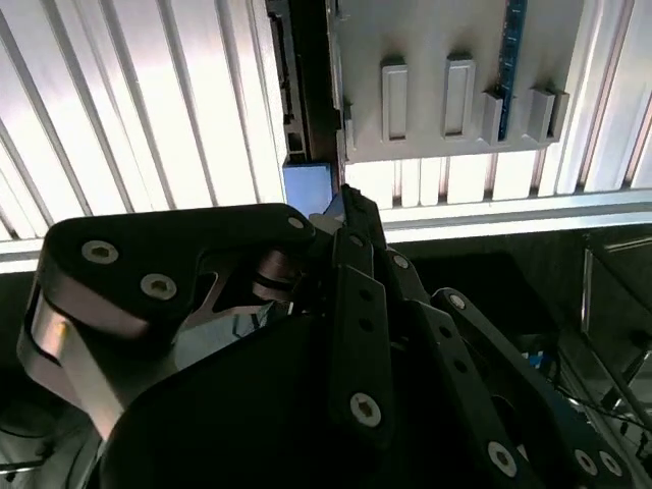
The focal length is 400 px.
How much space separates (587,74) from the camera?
0.295 m

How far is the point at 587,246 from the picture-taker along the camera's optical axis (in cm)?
118.2

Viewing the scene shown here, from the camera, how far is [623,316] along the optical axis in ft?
4.449

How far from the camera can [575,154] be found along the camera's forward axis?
328 millimetres

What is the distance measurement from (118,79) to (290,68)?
21.1 cm

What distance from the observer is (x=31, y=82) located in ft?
0.991

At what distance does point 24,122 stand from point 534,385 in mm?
387

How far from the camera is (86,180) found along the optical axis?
0.345 metres

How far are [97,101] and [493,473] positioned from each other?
350 millimetres

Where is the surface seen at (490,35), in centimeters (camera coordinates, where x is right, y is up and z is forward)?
(11.4, 14.3, 27.5)

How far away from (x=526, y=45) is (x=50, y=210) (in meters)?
0.412

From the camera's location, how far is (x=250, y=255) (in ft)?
0.332

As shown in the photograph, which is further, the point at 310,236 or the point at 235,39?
the point at 235,39

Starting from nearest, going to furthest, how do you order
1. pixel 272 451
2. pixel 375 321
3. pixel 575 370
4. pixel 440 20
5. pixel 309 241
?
1. pixel 272 451
2. pixel 375 321
3. pixel 309 241
4. pixel 440 20
5. pixel 575 370

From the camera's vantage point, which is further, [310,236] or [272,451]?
[310,236]

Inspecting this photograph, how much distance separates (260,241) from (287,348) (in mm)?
31

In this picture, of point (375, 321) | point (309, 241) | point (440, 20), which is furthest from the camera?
point (440, 20)

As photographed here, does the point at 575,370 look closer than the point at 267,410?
No

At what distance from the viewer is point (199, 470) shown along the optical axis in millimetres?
53

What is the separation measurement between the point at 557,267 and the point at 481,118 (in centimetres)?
129.9

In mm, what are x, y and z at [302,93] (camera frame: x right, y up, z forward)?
(-9, 59, 160)

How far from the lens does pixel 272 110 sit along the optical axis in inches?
12.31

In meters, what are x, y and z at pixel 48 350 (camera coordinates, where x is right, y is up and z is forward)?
(-0.056, -0.022, 0.080)
